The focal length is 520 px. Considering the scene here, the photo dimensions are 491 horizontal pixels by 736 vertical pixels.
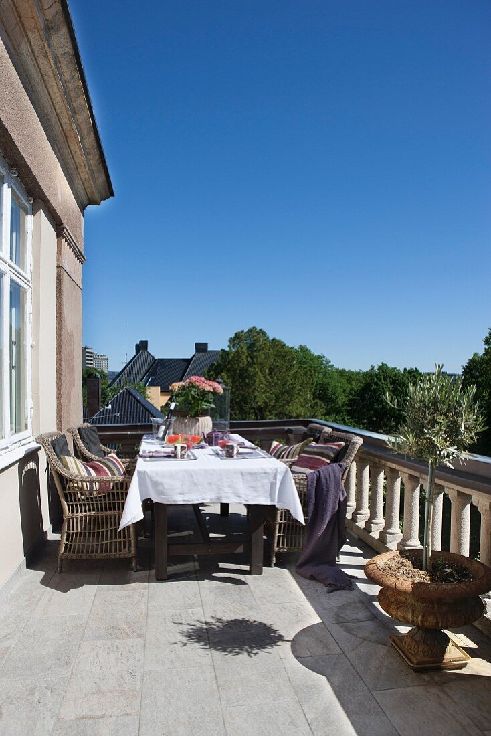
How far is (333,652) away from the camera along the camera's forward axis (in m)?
2.35

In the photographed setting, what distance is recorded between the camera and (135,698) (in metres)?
1.99

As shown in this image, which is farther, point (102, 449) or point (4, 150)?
point (102, 449)

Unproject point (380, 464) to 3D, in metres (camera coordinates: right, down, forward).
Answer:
(0.99, 0.71, 3.83)

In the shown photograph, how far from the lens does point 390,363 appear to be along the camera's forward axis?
3722cm

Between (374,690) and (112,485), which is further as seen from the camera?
(112,485)

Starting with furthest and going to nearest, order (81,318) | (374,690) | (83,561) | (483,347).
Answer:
(483,347), (81,318), (83,561), (374,690)

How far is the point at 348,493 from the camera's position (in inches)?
178

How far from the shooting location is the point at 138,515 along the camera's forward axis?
9.93 feet

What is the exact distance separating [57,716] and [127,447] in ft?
18.1

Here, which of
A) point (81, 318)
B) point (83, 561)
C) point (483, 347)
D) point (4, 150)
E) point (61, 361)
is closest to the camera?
point (4, 150)

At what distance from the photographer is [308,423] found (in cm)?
599

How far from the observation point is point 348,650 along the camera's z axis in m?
2.36

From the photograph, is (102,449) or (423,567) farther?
(102,449)

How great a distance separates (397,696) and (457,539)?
1.02m

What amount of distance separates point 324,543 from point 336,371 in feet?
172

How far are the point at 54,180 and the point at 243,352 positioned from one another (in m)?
28.5

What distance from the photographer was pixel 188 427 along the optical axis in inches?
179

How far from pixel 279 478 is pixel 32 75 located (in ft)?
9.96

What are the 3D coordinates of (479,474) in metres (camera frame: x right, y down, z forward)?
(1.19, 0.54, 2.65)

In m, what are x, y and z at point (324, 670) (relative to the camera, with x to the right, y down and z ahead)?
(0.33, 1.28, 2.20)

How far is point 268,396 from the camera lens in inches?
1281

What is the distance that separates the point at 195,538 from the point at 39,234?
2.61 meters
